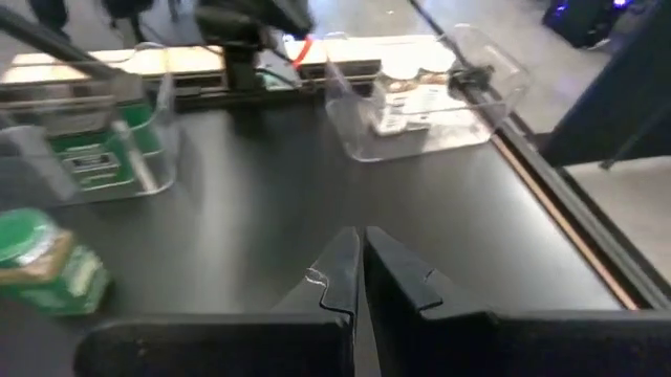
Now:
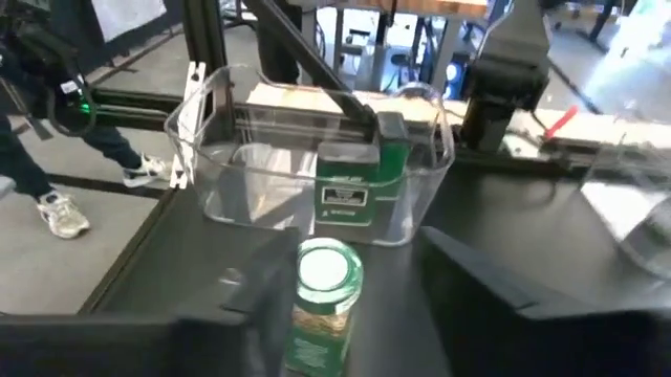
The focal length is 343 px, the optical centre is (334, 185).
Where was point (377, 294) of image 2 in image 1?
[138, 237]
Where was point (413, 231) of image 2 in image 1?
[174, 175]
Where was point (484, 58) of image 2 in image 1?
[203, 5]
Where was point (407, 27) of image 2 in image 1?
out of view
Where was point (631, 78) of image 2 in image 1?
out of view
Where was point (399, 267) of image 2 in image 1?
[160, 210]
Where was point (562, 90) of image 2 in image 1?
[400, 2]
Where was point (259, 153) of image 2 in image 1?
[21, 136]
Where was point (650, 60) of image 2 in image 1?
out of view
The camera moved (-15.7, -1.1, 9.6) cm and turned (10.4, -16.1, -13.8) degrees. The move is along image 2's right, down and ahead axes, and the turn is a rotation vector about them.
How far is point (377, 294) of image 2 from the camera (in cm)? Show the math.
In image 1: (138, 237)
Lens distortion: small
With the camera's turn undone = (138, 237) rotated by (-10.4, 16.1, 13.8) degrees = (233, 259)
Parallax in x = 233 − 377 = -144 px
Pixels from centre = 233 − 334 = -101 px
Depth = (focal length × move right − pixels from centre × move ahead) ÷ parallax = (343 × (-15.7) − (-101) × 9.6) ÷ (-144) = (-5385.1 − (-969.6)) ÷ (-144) = -4415.5 ÷ (-144) = 30.7 cm
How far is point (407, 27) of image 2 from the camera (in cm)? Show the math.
In image 1: out of view, so can't triangulate
Depth ≈ 277.6 cm
